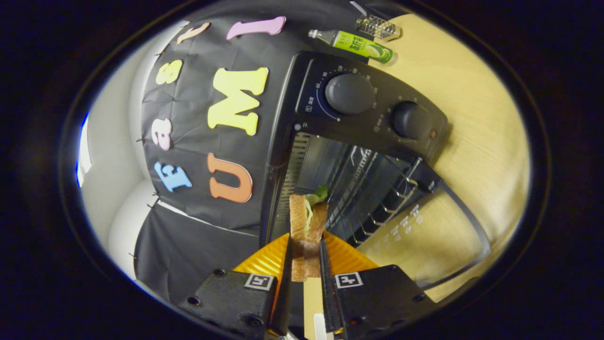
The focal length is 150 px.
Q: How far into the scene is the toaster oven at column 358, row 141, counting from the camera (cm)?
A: The depth is 11.3 cm.
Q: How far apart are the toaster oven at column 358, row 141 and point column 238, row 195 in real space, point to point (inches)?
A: It's about 33.2 in.
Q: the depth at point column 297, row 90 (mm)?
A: I'd say 90 mm.
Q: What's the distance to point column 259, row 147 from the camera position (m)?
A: Somewhere near 0.662 m.
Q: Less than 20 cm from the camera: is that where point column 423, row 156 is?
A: yes
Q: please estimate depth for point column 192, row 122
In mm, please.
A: Maybe 647 mm.
